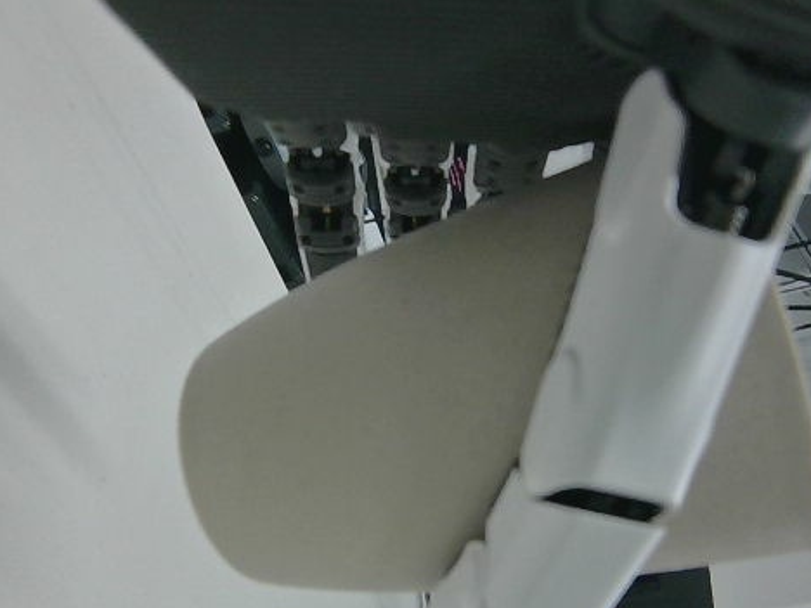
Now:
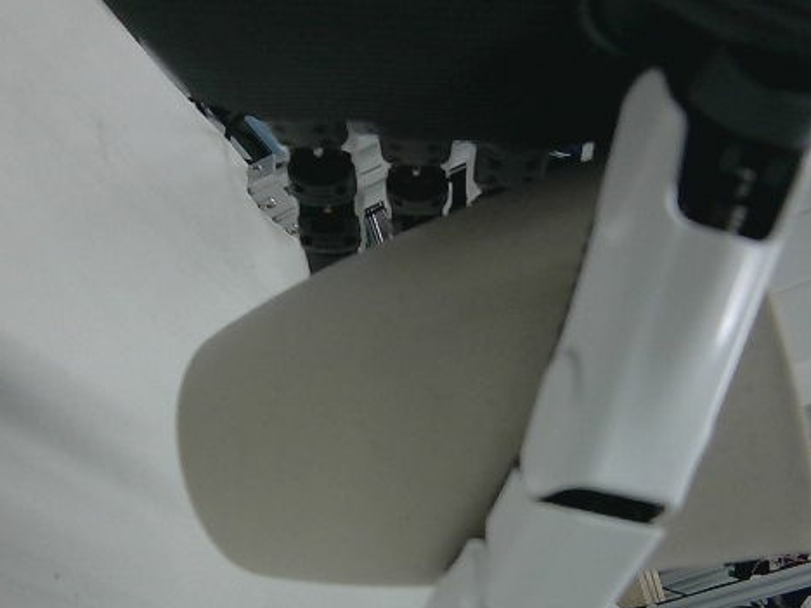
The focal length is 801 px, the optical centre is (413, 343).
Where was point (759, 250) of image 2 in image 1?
on the gripper
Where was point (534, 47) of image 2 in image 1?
on the gripper
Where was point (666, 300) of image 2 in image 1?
moved
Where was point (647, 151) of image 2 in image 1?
on the gripper
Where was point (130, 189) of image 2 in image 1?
hidden
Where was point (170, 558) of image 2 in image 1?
out of view
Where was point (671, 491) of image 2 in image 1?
on the gripper
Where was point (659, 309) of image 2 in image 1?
moved
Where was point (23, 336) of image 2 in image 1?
[221, 598]
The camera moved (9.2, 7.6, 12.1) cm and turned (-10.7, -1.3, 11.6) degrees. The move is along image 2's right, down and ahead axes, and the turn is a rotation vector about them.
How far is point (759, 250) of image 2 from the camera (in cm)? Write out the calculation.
In image 1: it moves with the camera, so can't triangulate
Depth ≈ 7.6 cm
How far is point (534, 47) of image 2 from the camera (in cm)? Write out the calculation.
In image 1: it moves with the camera, so can't triangulate
Depth ≈ 8.2 cm
